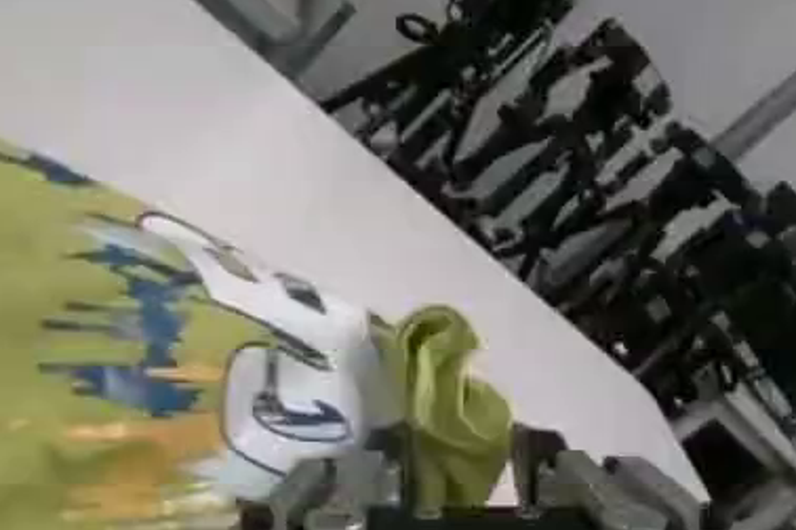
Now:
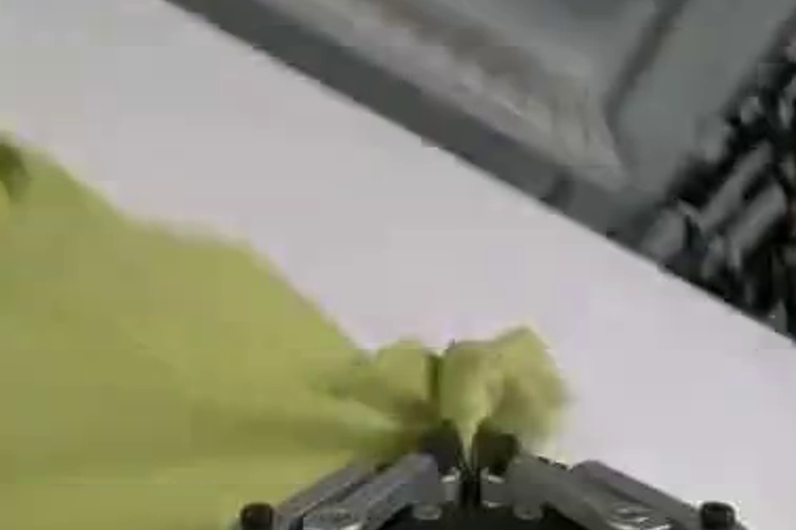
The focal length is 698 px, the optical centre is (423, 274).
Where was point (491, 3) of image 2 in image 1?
out of view
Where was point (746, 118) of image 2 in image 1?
[438, 23]
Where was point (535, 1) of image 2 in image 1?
out of view
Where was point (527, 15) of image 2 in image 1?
out of view
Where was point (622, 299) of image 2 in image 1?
[141, 11]
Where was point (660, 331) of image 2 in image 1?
[177, 52]
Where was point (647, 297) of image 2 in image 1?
[186, 31]
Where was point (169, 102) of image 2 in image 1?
out of view
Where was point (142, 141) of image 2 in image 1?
out of view
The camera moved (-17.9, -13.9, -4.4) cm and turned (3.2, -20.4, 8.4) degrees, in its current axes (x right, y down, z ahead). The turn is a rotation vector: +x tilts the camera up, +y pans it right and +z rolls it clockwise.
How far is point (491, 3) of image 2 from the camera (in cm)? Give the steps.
Same point in image 1: out of view, so can't triangulate
Estimated depth ≈ 128.3 cm
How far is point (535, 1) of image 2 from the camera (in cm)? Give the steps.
Same point in image 1: out of view, so can't triangulate
Estimated depth ≈ 127.5 cm
